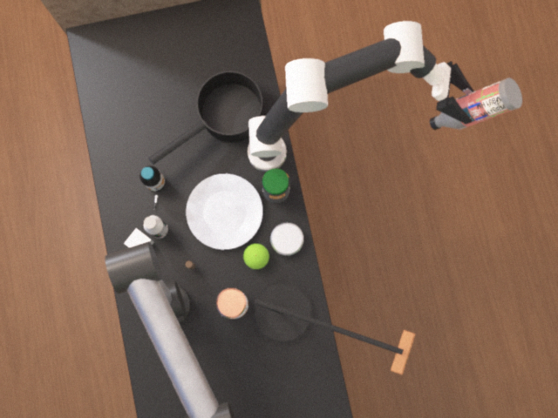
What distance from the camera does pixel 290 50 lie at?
3083 millimetres

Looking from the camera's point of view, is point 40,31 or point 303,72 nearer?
point 303,72

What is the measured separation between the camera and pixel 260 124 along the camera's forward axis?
1.82 metres

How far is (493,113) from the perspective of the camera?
166.6cm

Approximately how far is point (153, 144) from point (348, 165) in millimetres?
1123

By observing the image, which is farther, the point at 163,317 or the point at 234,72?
the point at 234,72

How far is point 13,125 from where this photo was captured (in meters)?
3.04

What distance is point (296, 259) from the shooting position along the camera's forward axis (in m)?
2.02

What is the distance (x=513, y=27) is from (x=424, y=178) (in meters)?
0.72

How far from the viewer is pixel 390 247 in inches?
116.56

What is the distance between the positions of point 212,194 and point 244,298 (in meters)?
0.31

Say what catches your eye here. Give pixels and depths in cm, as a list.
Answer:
- jar (275, 185): 191.3 cm

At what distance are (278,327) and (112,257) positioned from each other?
53.2 cm

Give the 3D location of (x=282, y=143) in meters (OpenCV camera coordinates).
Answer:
(0.010, -0.173, 2.027)

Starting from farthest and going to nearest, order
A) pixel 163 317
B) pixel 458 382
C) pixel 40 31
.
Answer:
pixel 40 31 → pixel 458 382 → pixel 163 317

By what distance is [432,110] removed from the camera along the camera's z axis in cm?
304.1

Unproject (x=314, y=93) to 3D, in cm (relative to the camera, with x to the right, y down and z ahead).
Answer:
(6.7, -21.8, 145.6)

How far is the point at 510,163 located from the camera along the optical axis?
9.863 feet
